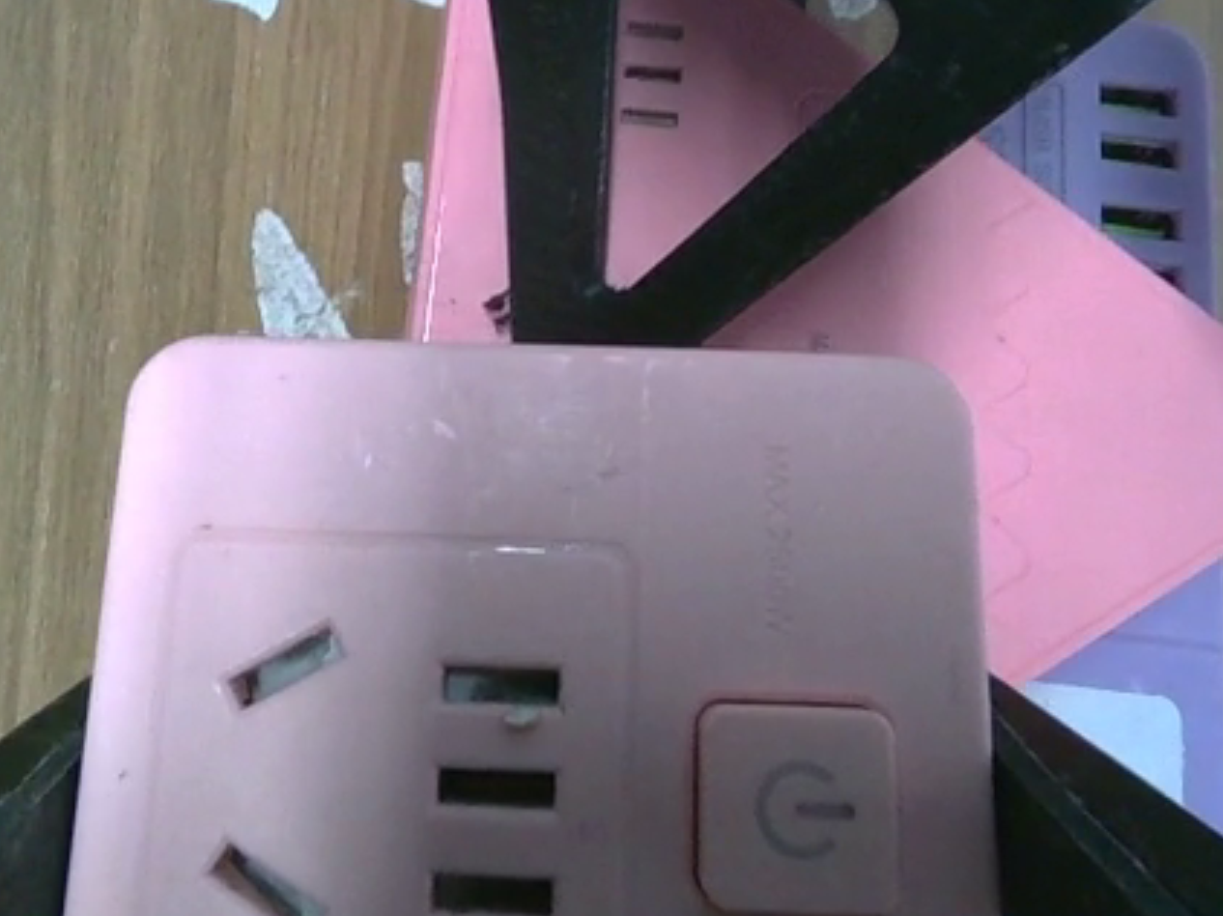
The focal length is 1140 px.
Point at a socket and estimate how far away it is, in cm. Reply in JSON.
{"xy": [537, 688], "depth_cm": 7.5}
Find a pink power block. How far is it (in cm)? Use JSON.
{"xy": [1143, 442], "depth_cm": 14.1}
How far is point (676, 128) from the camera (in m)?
0.147
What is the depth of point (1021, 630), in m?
0.139
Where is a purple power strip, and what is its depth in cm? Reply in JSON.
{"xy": [1111, 131], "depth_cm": 19.2}
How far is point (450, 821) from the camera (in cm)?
7.3
